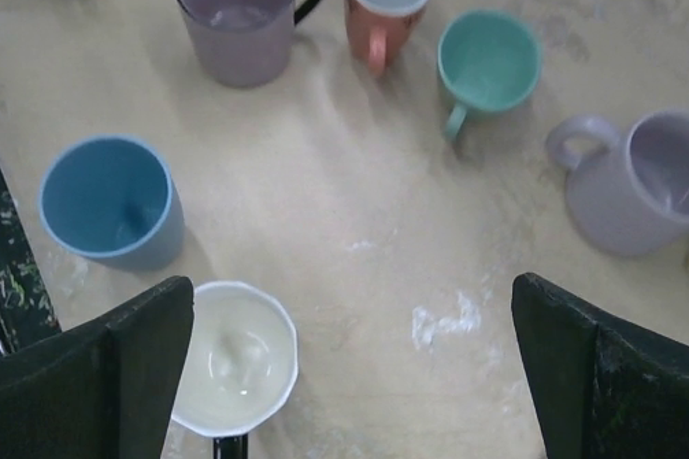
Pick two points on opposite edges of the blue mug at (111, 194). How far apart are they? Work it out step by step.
Actual size: about 8.2 cm
Endpoints: (111, 134), (111, 266)
Apparent size = 266 - 134 = 132 px
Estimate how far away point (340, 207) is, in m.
0.449
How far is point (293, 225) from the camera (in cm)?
44.0
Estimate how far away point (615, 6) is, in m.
0.546
